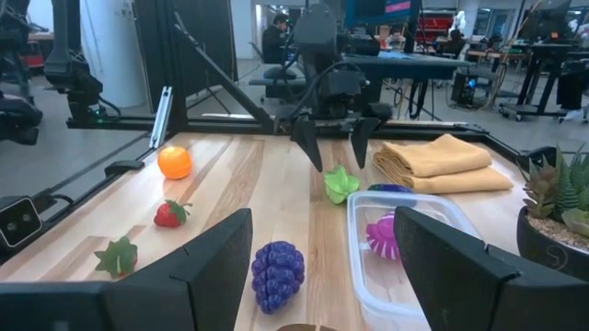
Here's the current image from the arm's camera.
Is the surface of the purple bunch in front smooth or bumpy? Bumpy
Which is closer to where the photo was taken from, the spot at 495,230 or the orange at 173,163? Should be the spot at 495,230.
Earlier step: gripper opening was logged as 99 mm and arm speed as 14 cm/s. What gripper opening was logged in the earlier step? 99 mm
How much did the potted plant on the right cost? Can't tell from the photo
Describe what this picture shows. Robot grippers are positioned over a wooden table holding toy fruit, a clear plastic container, a folded cloth and a potted plant, with a busy workspace behind.
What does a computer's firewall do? It monitors network traffic and blocks connections that aren't allowed.
